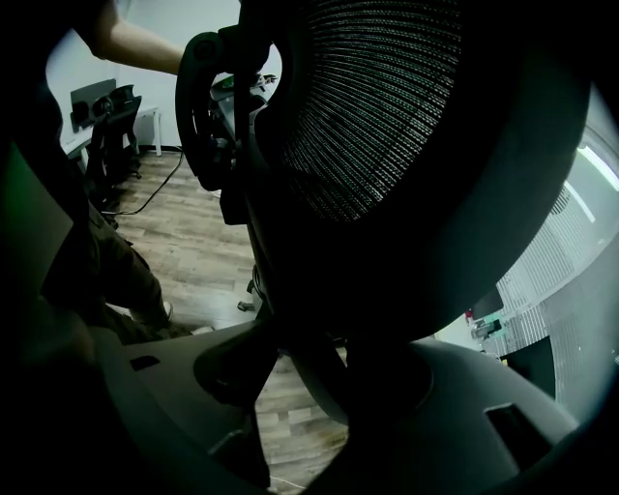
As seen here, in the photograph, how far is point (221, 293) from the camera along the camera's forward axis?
0.922 meters

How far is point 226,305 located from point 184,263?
0.475 m

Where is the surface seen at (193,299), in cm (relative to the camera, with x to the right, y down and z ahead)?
(-80.3, 35.2, 81.5)

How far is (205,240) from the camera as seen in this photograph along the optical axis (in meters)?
1.080

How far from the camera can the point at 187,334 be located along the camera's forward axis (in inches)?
26.85

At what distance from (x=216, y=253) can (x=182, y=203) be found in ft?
2.393

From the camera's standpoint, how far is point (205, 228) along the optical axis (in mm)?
1132

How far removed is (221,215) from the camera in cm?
127.7

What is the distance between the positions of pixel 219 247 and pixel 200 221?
1.144 feet

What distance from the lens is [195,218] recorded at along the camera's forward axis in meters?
1.137

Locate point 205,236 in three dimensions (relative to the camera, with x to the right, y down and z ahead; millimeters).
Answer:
(-906, -100, 1096)

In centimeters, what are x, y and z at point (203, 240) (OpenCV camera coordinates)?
(-90.6, -6.6, 107.2)

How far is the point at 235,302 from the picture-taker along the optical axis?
0.934 meters

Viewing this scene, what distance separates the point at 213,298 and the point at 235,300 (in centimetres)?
15.8

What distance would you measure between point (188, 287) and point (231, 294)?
0.323 metres

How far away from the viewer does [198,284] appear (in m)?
0.880

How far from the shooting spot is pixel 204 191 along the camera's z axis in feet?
4.420
